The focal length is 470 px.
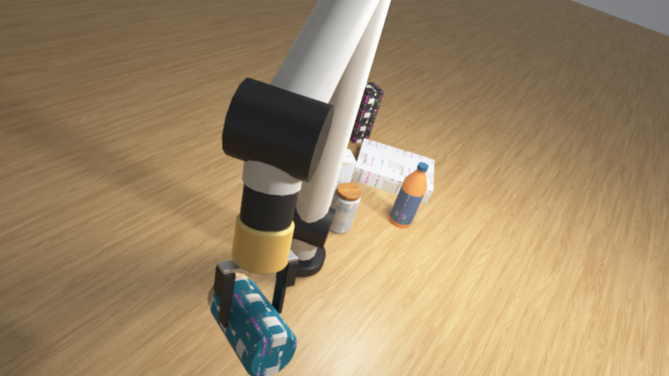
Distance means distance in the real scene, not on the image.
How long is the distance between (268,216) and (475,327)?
2.523 feet

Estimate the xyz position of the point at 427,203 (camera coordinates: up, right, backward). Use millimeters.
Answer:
(-50, 298, -1504)

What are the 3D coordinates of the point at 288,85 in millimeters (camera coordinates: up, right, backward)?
(121, -55, -557)

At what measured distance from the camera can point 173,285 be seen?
40.76 inches

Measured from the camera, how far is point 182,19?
2.212 m

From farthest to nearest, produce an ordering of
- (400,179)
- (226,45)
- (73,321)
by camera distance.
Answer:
(226,45) → (400,179) → (73,321)

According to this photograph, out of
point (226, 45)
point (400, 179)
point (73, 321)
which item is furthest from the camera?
point (226, 45)

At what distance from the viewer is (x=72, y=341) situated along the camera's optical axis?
88.3 centimetres

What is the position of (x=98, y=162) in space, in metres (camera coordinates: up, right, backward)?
(0.071, -0.658, -1.295)

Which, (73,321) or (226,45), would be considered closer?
(73,321)

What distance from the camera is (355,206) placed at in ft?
4.088

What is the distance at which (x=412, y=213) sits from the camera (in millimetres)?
1344

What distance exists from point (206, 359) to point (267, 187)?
522 mm

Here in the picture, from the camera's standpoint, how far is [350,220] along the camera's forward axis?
1.273m

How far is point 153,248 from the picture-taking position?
3.621 feet

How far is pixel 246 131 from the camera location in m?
0.530

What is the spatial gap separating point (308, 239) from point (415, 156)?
2.182 feet

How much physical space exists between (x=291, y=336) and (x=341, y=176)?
723 mm

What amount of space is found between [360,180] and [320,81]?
93.7cm

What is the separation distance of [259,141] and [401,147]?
126.2 cm

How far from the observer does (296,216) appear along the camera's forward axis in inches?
41.90

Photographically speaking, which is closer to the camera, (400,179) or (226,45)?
(400,179)
